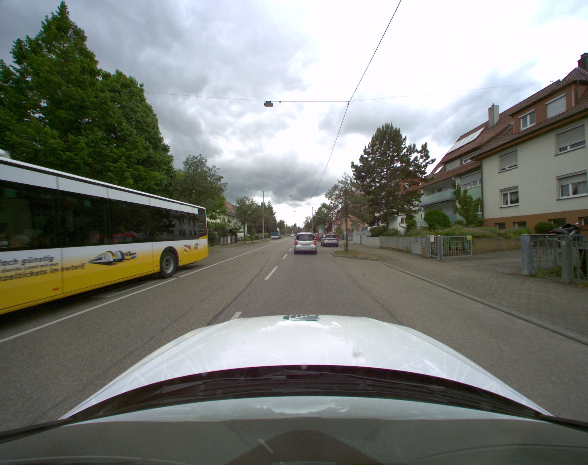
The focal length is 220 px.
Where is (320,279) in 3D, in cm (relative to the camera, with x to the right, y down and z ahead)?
(75, 157, 728)

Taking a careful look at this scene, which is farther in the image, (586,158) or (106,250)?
(586,158)

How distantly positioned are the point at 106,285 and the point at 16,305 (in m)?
1.70

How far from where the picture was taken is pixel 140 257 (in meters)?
6.47

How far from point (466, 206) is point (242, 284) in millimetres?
21866

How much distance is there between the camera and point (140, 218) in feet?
31.6

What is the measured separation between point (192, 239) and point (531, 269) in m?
12.2

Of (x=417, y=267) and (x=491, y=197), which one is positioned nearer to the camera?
(x=417, y=267)

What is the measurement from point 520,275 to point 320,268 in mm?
6637

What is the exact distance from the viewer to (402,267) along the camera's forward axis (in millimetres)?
9625

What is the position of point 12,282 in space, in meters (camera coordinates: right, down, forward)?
(-4.73, 0.84, 3.65)

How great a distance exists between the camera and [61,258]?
4.37 m

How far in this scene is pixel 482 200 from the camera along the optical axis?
19.5 metres

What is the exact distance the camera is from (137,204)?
21.3 ft

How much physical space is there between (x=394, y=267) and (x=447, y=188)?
74.7ft

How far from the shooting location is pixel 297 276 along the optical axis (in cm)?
783

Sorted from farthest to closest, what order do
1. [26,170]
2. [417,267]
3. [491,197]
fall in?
1. [491,197]
2. [417,267]
3. [26,170]

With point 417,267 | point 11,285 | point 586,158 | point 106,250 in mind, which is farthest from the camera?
point 586,158

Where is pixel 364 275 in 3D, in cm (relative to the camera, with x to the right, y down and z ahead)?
(240, 159, 798)

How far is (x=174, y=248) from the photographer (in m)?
8.19

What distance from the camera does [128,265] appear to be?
602 cm

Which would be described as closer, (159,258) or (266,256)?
(159,258)

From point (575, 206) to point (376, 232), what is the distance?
40.7ft
